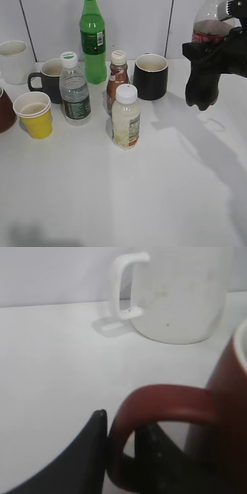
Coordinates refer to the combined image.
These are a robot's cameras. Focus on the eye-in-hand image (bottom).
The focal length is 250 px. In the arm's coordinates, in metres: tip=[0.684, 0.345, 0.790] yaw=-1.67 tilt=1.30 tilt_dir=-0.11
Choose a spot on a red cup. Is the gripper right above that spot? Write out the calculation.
Red cup: at (244, 417)
Where the gripper would land: (119, 464)
Offset right in the image ≈ 0.035 m
Offset up in the image ≈ -0.025 m, ignoring height (the point only appears above the landing spot because of the viewpoint)
Image right, in the arm's axes = (cos(yaw), sin(yaw)) = (cos(-1.67), sin(-1.67)) = (-0.099, -0.995)
Image up, in the arm's axes = (-sin(yaw), cos(yaw)) = (0.995, -0.099)
Move = offset right × image right + offset up × image up = 0.035 × (-0.099, -0.995) + (-0.025) × (0.995, -0.099) = (-0.028, -0.032) m
New position = tip + move = (0.684, 0.345) + (-0.028, -0.032) = (0.656, 0.313) m
Distance to move = √((-0.028)² + (-0.032)²) = 0.043 m
Lined up (within 0.02 m)? 0.043 ≥ 0.02, so no
